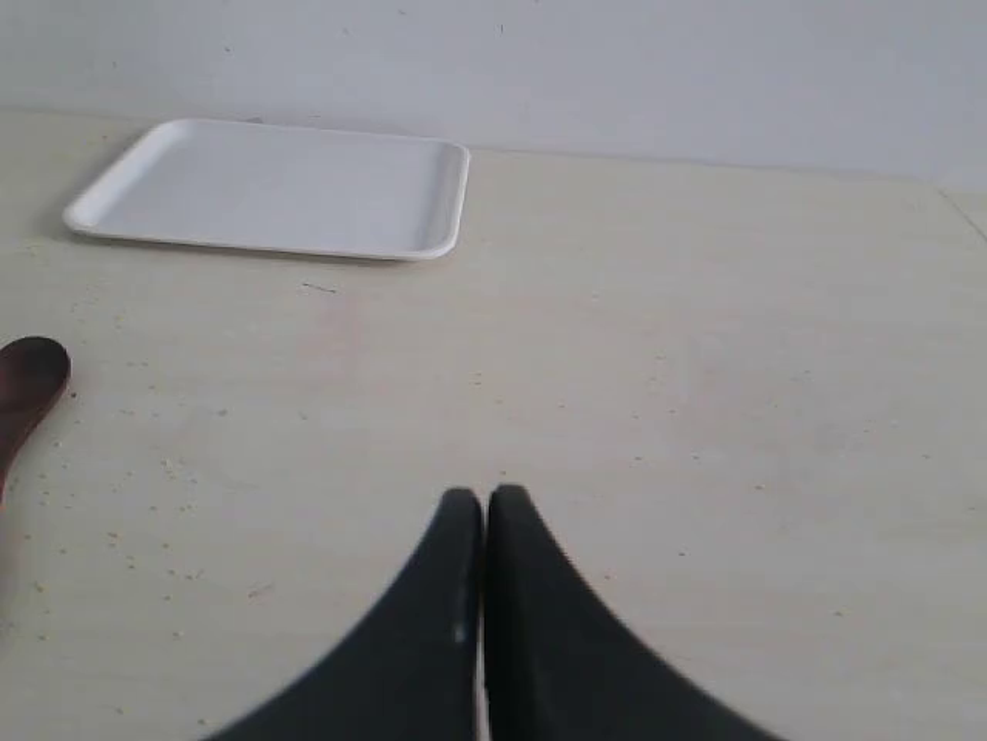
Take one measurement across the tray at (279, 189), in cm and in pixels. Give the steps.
True size ~ 26.2 cm
Opposite edges: (101, 174), (462, 204)
Apparent size = sqrt((462 - 101)**2 + (204 - 174)**2) = 362 px
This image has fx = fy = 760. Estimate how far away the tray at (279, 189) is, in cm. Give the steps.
Distance from the camera = focal length * true size / apparent size = 760 * 26.2 / 362 = 55.0 cm
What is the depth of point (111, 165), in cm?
58.4
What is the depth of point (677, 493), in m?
0.36
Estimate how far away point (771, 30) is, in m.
0.58
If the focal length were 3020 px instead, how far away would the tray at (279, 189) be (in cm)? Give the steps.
Distance from the camera = focal length * true size / apparent size = 3020 * 26.2 / 362 = 218.6 cm
